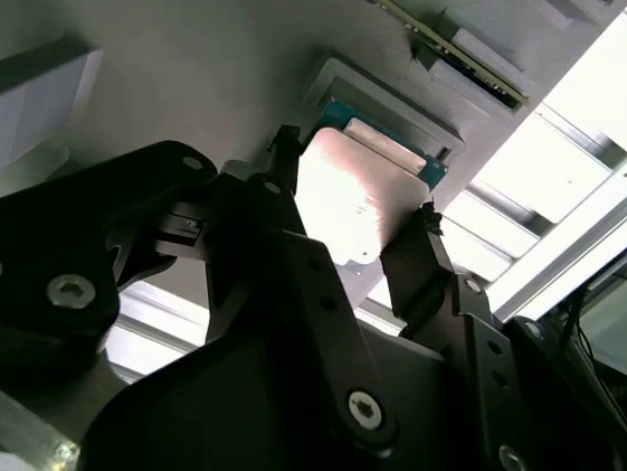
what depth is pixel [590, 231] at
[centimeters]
19.6 cm
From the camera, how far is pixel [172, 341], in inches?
9.6 in
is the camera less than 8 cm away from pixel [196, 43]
no
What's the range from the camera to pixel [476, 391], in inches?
3.1 in
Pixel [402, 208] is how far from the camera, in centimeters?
14.4 cm
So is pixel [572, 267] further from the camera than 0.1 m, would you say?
yes
